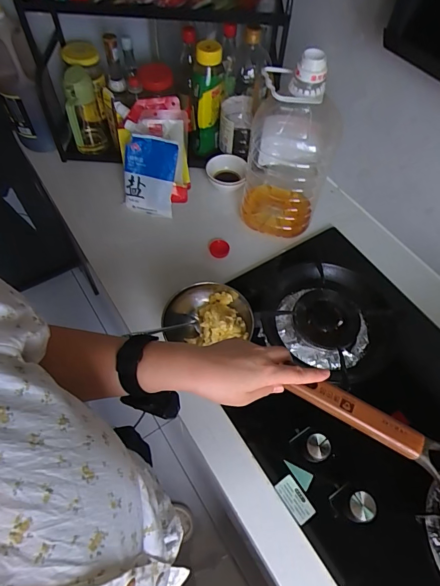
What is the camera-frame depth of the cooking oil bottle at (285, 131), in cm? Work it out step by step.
Edge pixels: (312, 48), (274, 236)
Actual size across the view ≈ 36.7 cm
Apparent size = √((312 - 274)² + (236 - 48)²) = 192 px
Focal length ≈ 370 px
Depth = focal length · actual size / apparent size = 370 · 36.7 / 192 = 70.7 cm
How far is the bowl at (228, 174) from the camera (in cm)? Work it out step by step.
Edge pixels: (205, 171), (246, 171)
Actual size across the view ≈ 9.6 cm
Apparent size = 246 - 205 = 41 px
Depth = focal length · actual size / apparent size = 370 · 9.6 / 41 = 86.6 cm
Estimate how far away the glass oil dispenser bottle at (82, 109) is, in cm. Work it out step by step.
Edge pixels: (70, 66), (96, 154)
Actual size across the view ≈ 22.4 cm
Apparent size = √((96 - 70)² + (154 - 66)²) = 92 px
Depth = focal length · actual size / apparent size = 370 · 22.4 / 92 = 90.1 cm
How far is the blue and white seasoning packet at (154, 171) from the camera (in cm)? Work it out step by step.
Edge pixels: (151, 136), (151, 214)
Actual size across the view ≈ 17.4 cm
Apparent size = 214 - 136 = 78 px
Depth = focal length · actual size / apparent size = 370 · 17.4 / 78 = 82.5 cm
